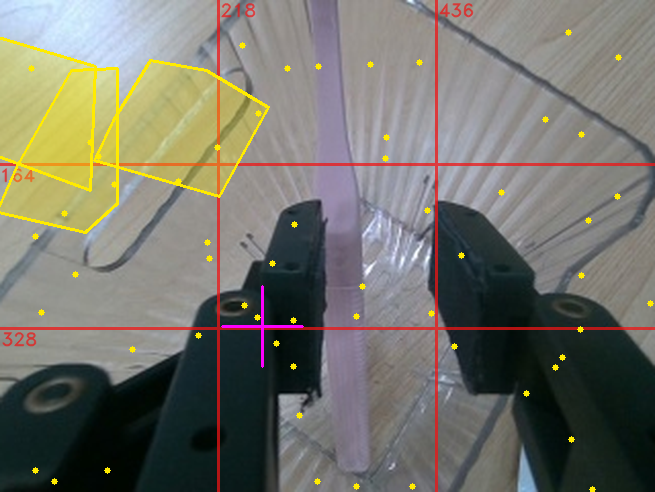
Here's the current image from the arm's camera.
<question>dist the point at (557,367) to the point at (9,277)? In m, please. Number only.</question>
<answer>0.226</answer>
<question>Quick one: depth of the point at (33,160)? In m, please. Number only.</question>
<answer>0.222</answer>
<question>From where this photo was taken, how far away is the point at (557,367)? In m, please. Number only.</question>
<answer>0.064</answer>
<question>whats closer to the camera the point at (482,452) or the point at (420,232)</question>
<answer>point at (482,452)</answer>
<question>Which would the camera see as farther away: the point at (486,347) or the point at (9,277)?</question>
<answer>point at (9,277)</answer>
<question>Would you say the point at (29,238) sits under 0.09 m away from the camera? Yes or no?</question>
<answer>no</answer>
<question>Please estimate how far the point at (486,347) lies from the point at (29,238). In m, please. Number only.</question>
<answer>0.213</answer>
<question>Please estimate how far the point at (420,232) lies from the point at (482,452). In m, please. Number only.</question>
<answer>0.091</answer>
